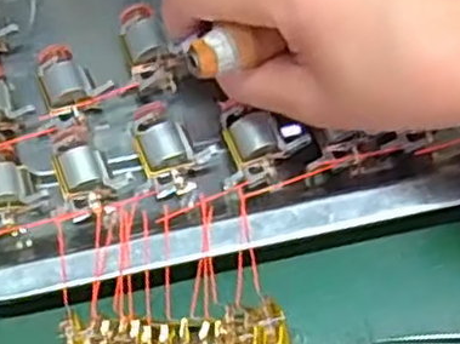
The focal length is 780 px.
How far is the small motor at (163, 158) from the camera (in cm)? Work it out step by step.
Opposite edges: (154, 117), (179, 195)
True span ≈ 2.9 cm
Apparent span = √((179 - 154)² + (195 - 117)²) = 82 px
Depth = focal length · true span / apparent span = 780 · 2.9 / 82 = 27.6 cm
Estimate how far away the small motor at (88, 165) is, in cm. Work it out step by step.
Opposite edges: (68, 125), (93, 209)
True span ≈ 3.1 cm
Apparent span = √((93 - 68)² + (209 - 125)²) = 88 px
Depth = focal length · true span / apparent span = 780 · 3.1 / 88 = 27.5 cm
